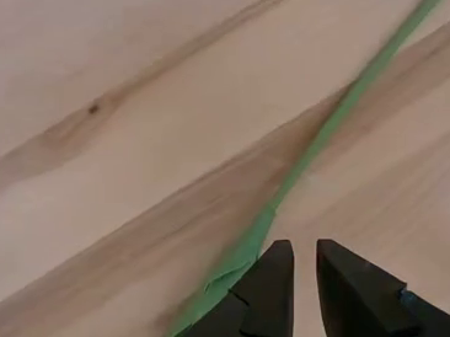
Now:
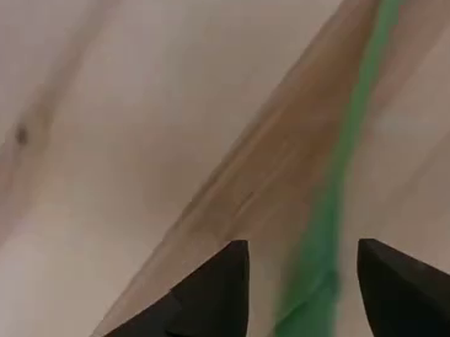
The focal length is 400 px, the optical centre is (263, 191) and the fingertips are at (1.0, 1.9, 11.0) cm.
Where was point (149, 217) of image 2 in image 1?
[151, 187]
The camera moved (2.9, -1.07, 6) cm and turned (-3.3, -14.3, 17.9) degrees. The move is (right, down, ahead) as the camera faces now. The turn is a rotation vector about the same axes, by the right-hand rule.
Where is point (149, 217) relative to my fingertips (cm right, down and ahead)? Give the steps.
In image 1: (151, 187)
Lens distortion: small
With the camera's turn undone = (151, 187) rotated by (3.3, 14.3, -17.9) degrees = (253, 183)
Shift in x = 253 - 149 = 104 px
Pixels from centre = 253 - 263 = -10 px
Depth = (focal length · move right - pixels from centre · move ahead) / shift = (400 · 2.9 - (-10) · 6) / 104 = (1160 - (-60)) / 104 = 1220 / 104 = 11.7 cm
Right of the camera = (x - centre x) · depth / focal length = (149 - 263) · 11.7 / 400 = -3.3 cm
Down from the camera = (y - centre y) · depth / focal length = (217 - 191) · 11.7 / 400 = 0.8 cm
Offset = (right, down, depth) - fingertips = (-3.3, 0.8, 11.7) - (1.0, 1.9, 11.0) = (-4.3, -1.1, 0.7) cm
Would the fingertips close on that exact spot? maybe
